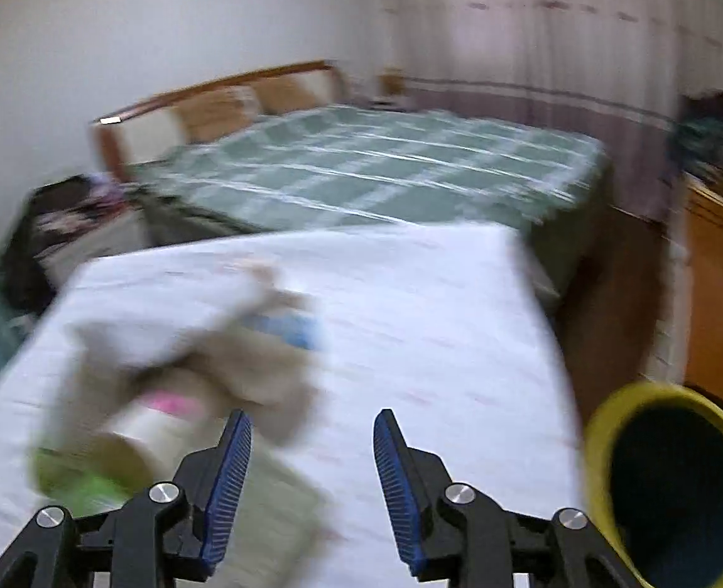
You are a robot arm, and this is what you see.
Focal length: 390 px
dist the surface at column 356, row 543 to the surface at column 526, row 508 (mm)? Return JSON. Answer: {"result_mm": 106}
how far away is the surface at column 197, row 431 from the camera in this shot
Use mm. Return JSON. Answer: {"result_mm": 215}
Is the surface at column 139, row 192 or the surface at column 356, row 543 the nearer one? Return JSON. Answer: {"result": "surface at column 356, row 543"}
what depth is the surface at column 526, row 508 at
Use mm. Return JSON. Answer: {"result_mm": 195}
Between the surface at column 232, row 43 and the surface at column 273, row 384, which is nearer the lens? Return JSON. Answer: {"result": "surface at column 273, row 384"}
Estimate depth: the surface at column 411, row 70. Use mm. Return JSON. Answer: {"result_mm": 2979}
